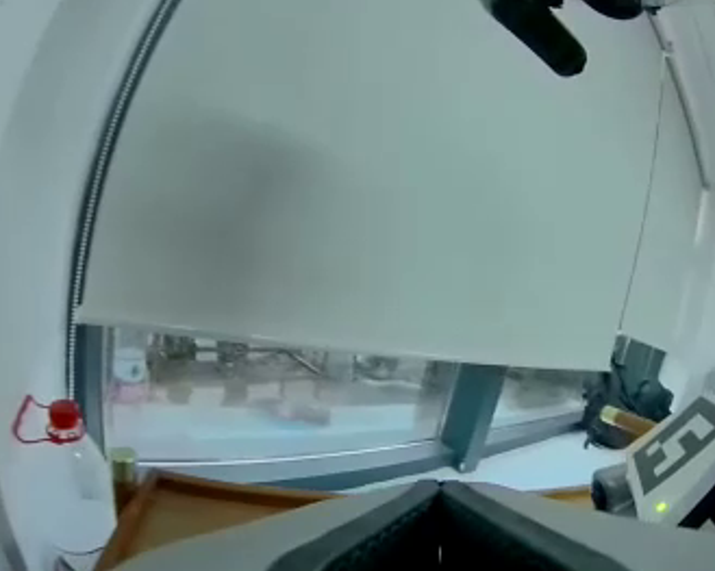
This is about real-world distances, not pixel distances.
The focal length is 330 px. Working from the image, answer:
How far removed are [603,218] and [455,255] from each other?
2.431ft

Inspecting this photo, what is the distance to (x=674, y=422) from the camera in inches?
4.24

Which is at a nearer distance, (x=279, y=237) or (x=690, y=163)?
(x=279, y=237)

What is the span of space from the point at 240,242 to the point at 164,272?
0.360 feet

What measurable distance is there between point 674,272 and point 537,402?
1.47 meters

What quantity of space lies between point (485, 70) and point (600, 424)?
1495 mm

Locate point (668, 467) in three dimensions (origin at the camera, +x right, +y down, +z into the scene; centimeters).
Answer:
(12.6, 7.6, 8.4)

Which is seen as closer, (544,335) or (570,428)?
(544,335)

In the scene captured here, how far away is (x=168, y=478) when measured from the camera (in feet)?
0.88

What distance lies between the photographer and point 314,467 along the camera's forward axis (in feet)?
2.30

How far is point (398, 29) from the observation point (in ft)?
1.70

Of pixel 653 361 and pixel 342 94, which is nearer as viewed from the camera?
pixel 342 94

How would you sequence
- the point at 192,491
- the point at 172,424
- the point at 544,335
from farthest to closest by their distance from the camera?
the point at 544,335 → the point at 172,424 → the point at 192,491

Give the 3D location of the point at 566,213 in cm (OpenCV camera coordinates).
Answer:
(59.8, -22.7, 82.8)

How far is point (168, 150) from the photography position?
41.0 cm

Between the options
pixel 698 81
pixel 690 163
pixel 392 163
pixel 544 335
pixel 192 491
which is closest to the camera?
pixel 192 491

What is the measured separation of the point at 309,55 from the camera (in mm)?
466

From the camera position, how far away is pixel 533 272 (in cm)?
78.8

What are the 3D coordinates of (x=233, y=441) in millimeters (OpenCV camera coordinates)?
(-313, 368, 745)

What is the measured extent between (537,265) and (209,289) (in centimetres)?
76.4

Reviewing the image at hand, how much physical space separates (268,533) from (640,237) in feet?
5.68

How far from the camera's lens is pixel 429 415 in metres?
0.99

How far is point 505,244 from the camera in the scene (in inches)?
28.33
